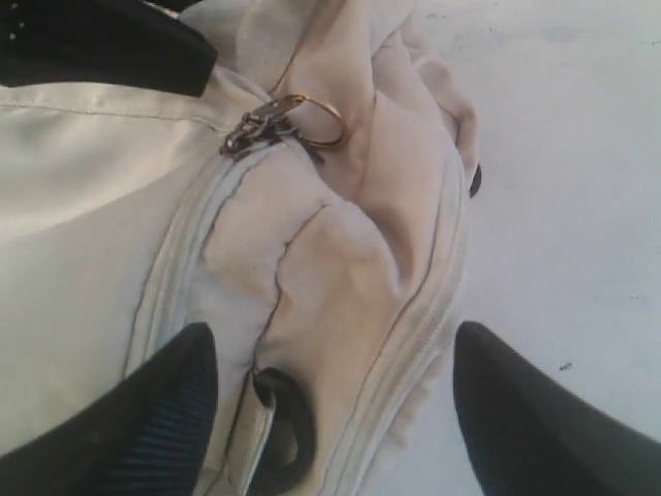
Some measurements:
Of point (x=632, y=465) and point (x=500, y=257), the shallower in depth is point (x=632, y=465).
Of point (x=633, y=450) and point (x=558, y=159), the shallower in depth is point (x=633, y=450).
Of point (x=436, y=453) and point (x=522, y=468), the shallower in depth is point (x=522, y=468).
In this image, the depth of point (x=626, y=196) is roughly 28.6 centimeters.
The distance of point (x=436, y=453) from point (x=500, y=257) is about 12.0 centimeters.
The direct distance between point (x=633, y=450) and point (x=558, y=159) works out to 25.3 centimeters.
The distance of point (x=626, y=196) from point (x=522, y=468) is about 25.1 centimeters.
